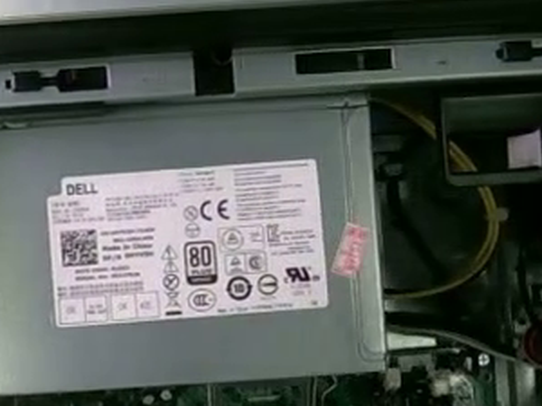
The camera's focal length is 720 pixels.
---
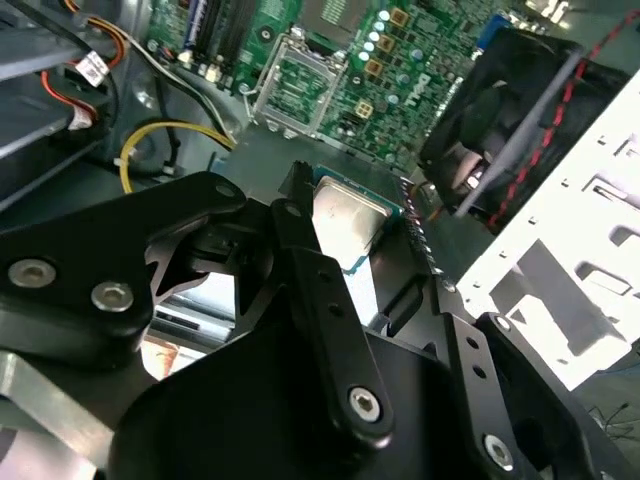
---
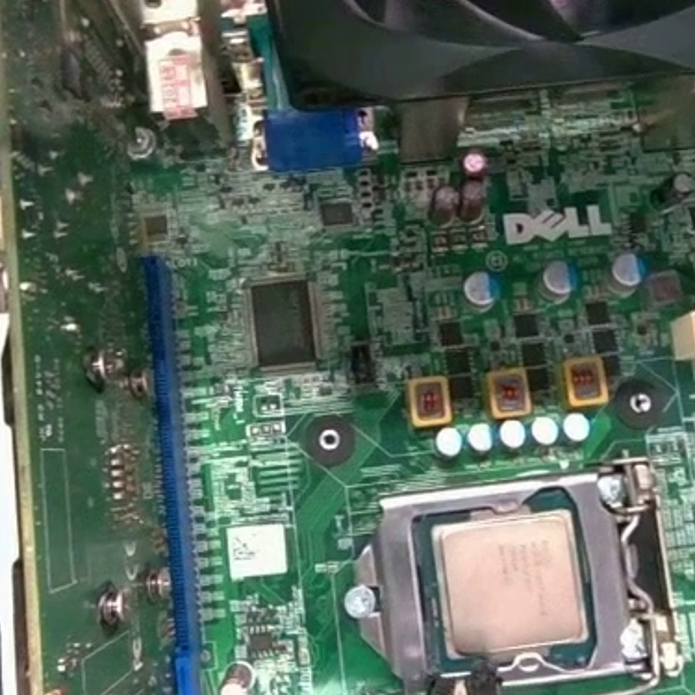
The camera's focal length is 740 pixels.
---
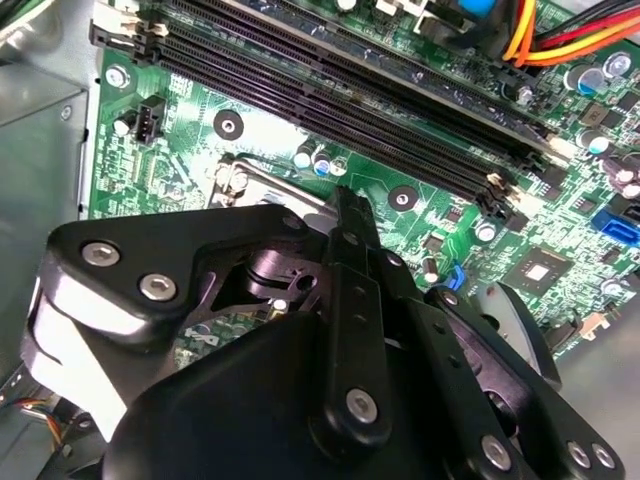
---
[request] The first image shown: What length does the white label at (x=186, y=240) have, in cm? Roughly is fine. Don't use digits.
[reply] Eight centimetres.
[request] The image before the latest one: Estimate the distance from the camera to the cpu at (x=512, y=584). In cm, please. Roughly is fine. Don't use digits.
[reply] Seventeen centimetres.
